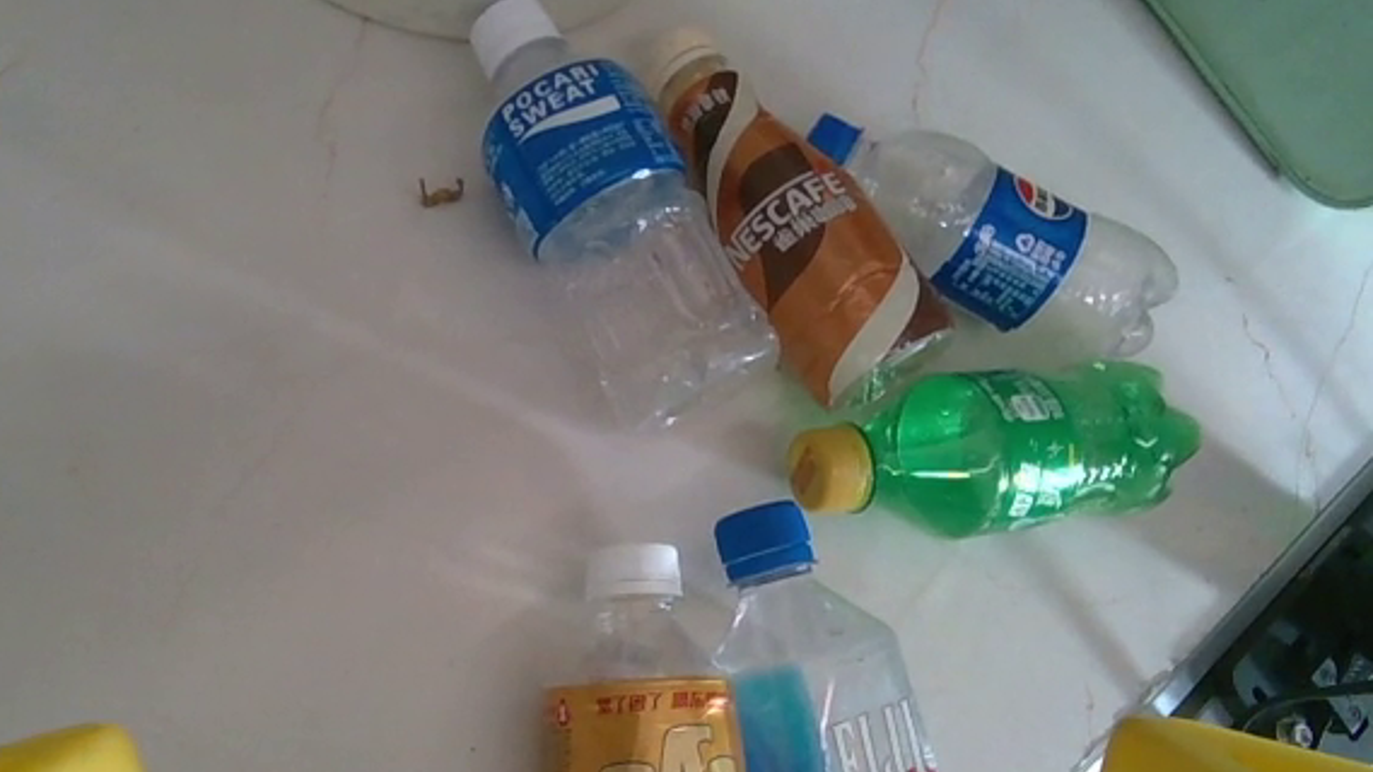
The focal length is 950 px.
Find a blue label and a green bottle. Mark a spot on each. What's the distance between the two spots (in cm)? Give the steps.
Blue label: at (577, 131), depth ≈ 31.2 cm
Green bottle: at (973, 454), depth ≈ 32.5 cm
Difference in the image plane ≈ 17.3 cm
Depth difference = 32.5 − 31.2 = 1.3 cm
Total distance = √(difference in the image plane² + depth difference²) = √(17.3² + 1.3²) = 17.3 cm
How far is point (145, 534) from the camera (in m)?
0.290
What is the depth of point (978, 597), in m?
0.371
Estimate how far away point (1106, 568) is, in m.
0.394
